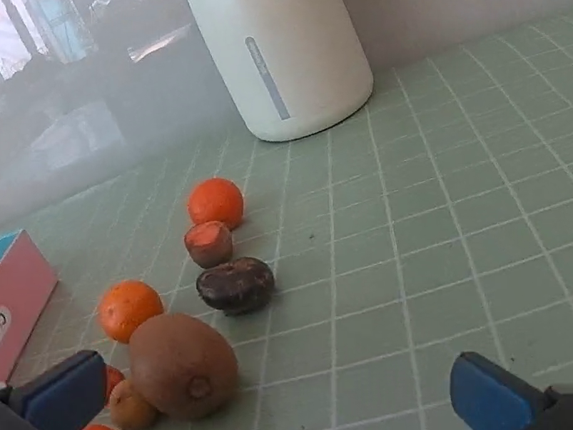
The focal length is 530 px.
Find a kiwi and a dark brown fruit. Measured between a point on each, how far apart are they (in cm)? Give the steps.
Kiwi: at (183, 366), depth ≈ 21.9 cm
Dark brown fruit: at (239, 286), depth ≈ 27.6 cm
Gap in the image plane ≈ 3.5 cm
Depth gap = 27.6 - 21.9 = 5.7 cm
Distance = √(gap in the image plane² + depth gap²) = √(3.5² + 5.7²) = 6.7 cm
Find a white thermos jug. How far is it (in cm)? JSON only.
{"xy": [270, 14], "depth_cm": 40.1}
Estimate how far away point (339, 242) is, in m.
0.311
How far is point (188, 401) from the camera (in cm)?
21.9
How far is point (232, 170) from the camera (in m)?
0.466
